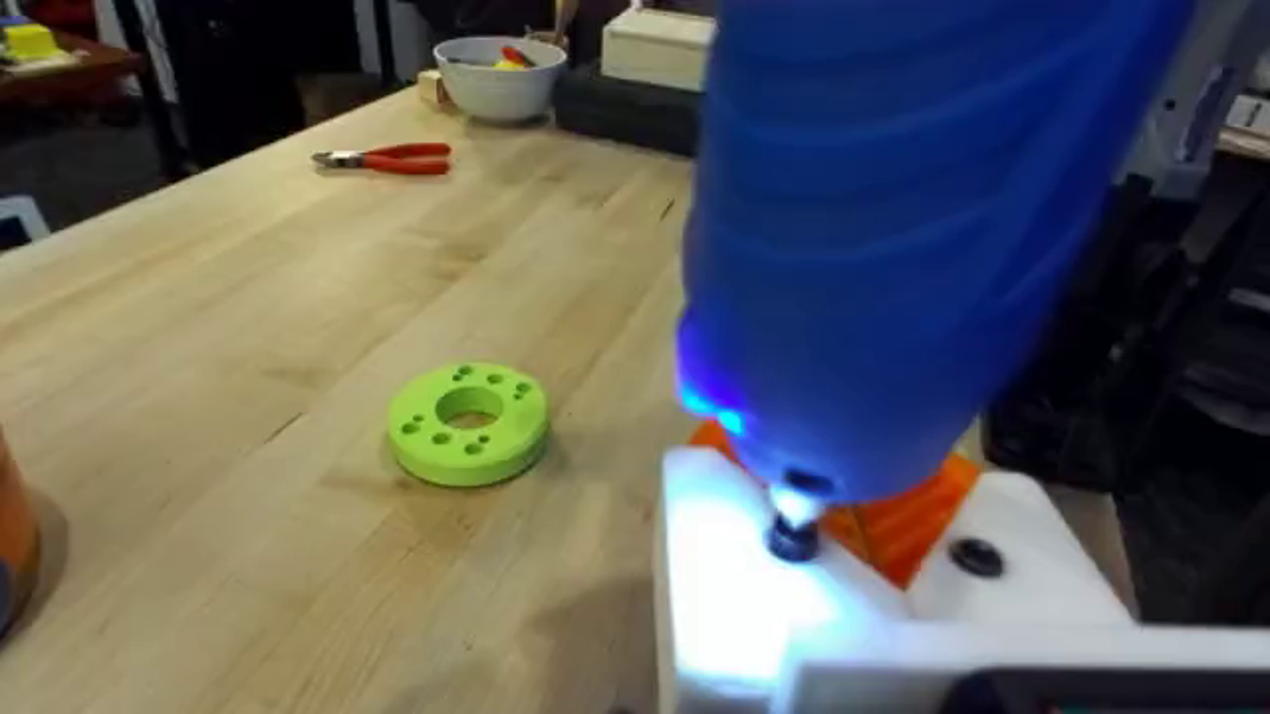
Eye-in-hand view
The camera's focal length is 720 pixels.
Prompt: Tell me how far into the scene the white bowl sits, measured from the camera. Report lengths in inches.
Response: 31.8

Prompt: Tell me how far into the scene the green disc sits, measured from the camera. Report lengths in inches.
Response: 16.5

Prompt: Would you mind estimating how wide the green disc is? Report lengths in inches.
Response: 3.3

